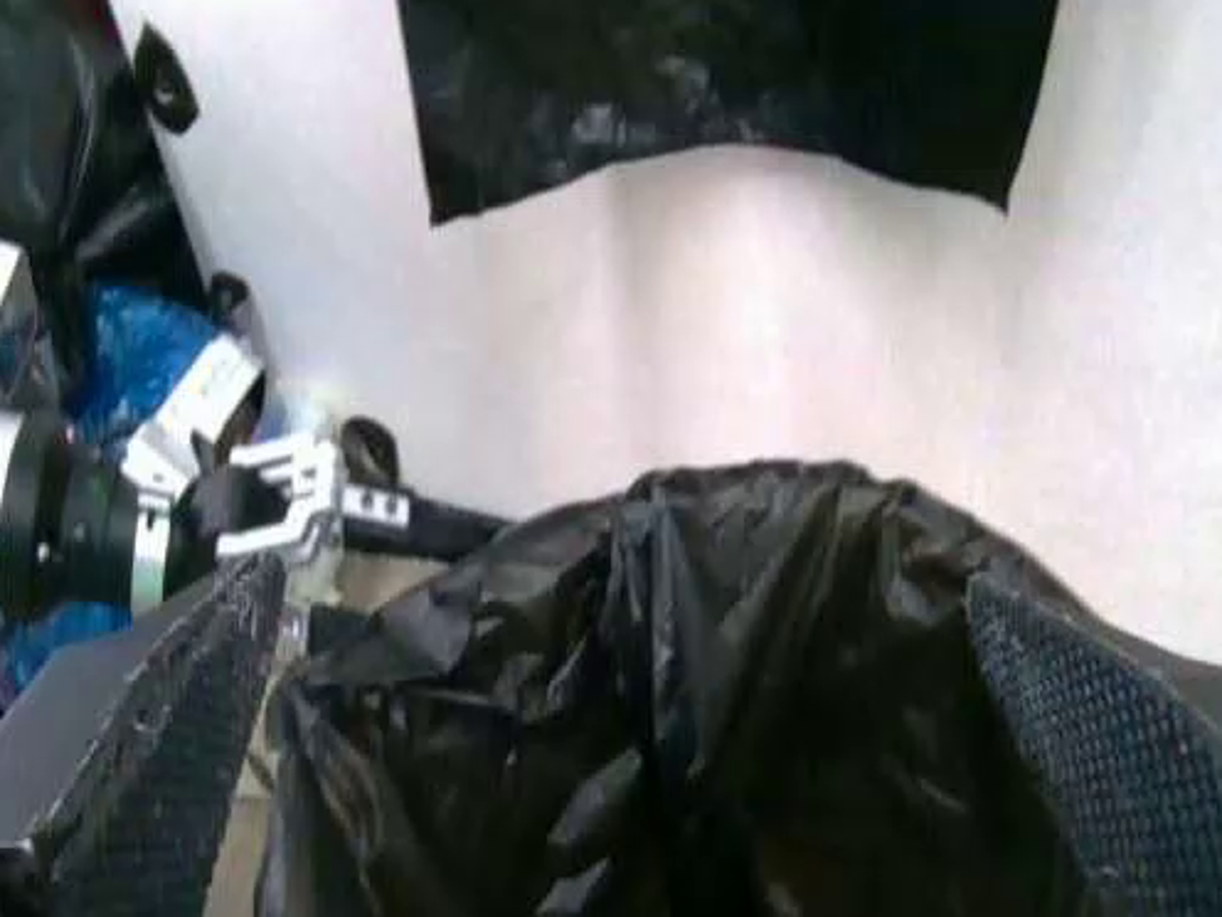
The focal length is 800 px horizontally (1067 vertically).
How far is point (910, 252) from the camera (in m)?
0.432
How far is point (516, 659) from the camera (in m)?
0.299
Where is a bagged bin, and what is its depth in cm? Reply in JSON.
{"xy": [671, 807], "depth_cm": 32.9}
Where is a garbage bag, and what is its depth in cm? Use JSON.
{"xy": [553, 75], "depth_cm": 40.3}
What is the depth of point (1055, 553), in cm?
46.4
